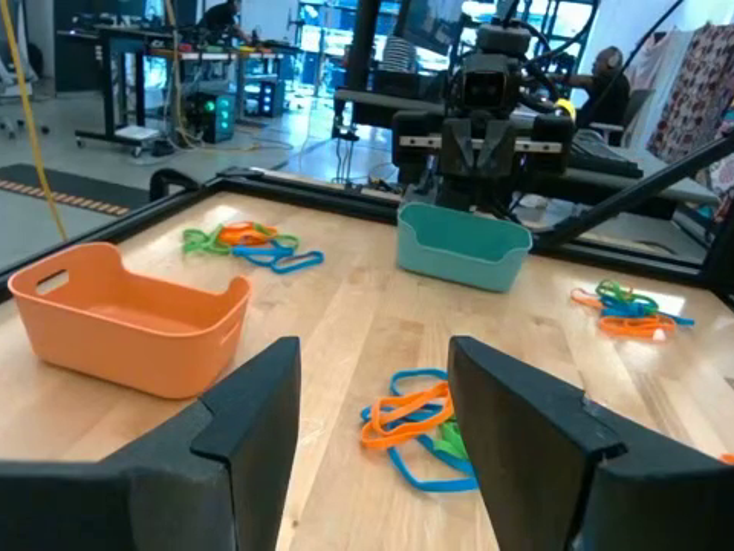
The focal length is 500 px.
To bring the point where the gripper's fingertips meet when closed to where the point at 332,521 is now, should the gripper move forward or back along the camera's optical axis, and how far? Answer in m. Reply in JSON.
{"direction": "forward", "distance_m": 0.154}

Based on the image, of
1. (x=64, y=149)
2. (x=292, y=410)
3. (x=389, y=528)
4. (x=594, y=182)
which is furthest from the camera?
(x=64, y=149)

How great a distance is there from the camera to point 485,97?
1.755 ft

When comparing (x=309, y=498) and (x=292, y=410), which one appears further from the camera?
(x=309, y=498)

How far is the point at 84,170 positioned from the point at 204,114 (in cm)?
135.0

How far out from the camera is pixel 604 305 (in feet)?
1.904

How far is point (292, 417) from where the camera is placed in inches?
3.61

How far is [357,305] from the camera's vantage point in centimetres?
49.5

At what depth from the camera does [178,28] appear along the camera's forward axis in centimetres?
401.9

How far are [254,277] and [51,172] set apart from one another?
3.598 m

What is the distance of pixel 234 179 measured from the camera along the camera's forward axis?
0.776 metres

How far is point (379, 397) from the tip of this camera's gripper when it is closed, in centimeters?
26.9

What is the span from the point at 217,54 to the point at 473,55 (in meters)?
4.534

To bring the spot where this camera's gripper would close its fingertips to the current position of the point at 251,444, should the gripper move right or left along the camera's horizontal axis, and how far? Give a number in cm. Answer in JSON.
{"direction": "left", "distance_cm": 1.7}

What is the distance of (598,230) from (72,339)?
890mm

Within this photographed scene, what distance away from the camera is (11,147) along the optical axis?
3671 mm

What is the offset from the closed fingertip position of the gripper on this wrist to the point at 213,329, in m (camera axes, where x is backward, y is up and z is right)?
(-0.199, -0.014, -0.100)

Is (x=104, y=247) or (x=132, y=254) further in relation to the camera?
(x=132, y=254)

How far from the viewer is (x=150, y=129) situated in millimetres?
4203

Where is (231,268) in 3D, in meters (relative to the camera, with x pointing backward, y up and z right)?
(-0.525, 0.007, -0.146)

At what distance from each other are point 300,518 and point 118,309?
0.804 feet

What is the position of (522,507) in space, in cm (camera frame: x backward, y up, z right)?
(-7.7, -3.6, 2.4)

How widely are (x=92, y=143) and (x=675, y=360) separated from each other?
4.655 metres

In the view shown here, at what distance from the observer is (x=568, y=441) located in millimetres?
65

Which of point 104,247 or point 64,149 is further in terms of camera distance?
point 64,149

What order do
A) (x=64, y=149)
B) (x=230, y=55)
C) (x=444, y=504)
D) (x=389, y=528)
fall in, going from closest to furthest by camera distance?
(x=389, y=528) → (x=444, y=504) → (x=64, y=149) → (x=230, y=55)

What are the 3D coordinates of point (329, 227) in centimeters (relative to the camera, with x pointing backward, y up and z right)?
(-69.4, 6.7, -5.4)
